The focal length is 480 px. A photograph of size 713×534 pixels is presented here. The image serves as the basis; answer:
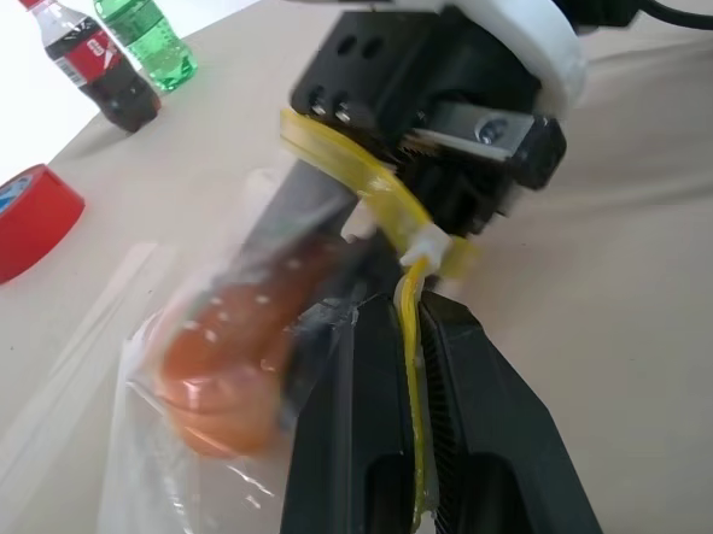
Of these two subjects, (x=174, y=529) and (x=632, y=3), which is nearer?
(x=632, y=3)

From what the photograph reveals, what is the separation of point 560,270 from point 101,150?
1.845 feet

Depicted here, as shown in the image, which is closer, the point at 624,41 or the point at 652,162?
the point at 652,162

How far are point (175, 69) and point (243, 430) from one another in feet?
1.748

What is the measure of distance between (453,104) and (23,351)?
0.323m

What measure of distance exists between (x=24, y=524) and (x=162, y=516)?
8.1 centimetres

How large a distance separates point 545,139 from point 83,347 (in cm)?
27.4

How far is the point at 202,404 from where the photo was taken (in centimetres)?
14.6

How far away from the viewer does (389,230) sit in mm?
113

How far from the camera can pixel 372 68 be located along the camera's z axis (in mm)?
114

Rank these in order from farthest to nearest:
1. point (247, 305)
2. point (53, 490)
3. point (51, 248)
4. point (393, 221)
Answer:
1. point (51, 248)
2. point (53, 490)
3. point (247, 305)
4. point (393, 221)

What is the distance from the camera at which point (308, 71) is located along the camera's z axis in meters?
0.132

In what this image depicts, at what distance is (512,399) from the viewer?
6.6cm

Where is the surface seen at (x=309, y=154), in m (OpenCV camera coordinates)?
(-0.012, -0.029, 0.123)

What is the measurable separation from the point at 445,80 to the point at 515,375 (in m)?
0.071

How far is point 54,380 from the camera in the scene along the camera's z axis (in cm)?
26.3

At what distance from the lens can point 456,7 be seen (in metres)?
0.104

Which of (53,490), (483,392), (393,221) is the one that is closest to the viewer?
(483,392)

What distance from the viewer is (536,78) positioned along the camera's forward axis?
113 mm

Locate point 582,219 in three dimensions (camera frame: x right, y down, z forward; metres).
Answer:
(0.078, -0.016, 0.162)

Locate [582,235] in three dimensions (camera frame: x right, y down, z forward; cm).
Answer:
(7.6, -1.1, 15.8)

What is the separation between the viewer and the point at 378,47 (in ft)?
0.382
